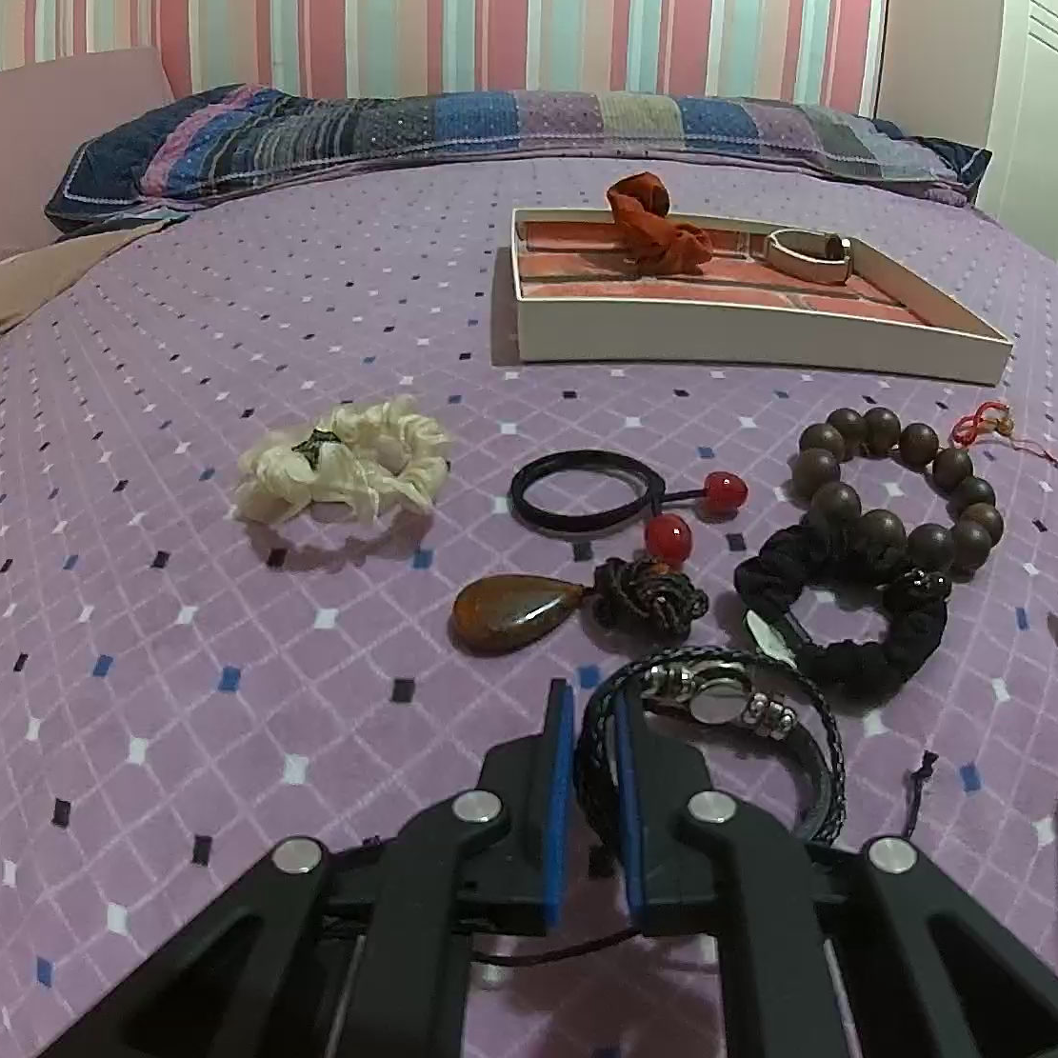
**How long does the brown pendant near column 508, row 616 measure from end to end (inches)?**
Approx. 1.4 inches

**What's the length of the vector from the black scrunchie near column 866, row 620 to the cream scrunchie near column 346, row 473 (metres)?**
Approx. 0.168 metres

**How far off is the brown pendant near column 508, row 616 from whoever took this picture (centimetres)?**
Approx. 16.4 centimetres

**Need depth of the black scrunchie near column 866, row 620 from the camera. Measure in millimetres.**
Approx. 172 millimetres

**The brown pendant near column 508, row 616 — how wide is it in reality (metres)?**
Approx. 0.023 metres

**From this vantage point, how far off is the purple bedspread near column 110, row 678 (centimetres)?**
Approx. 13.8 centimetres

